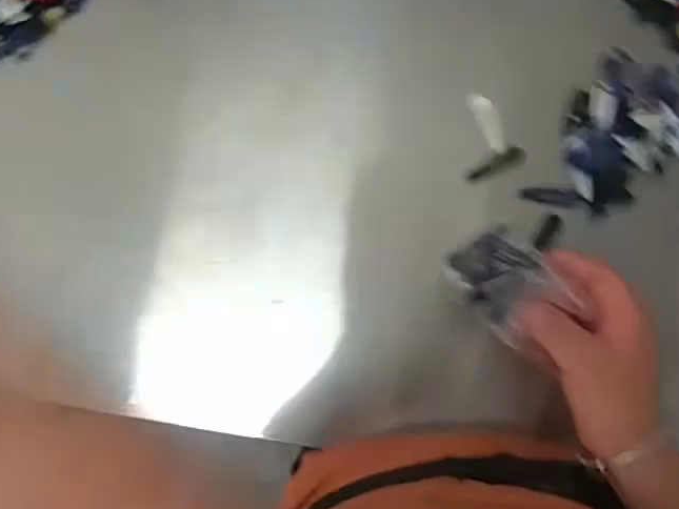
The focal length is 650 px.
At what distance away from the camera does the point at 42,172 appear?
0.825 meters

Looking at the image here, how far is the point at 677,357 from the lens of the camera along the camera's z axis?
1.384ft

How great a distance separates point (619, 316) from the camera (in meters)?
0.346

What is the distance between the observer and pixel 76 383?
850mm

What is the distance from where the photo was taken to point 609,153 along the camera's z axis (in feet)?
1.492

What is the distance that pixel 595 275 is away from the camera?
36.1 cm

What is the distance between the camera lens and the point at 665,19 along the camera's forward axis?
467 millimetres
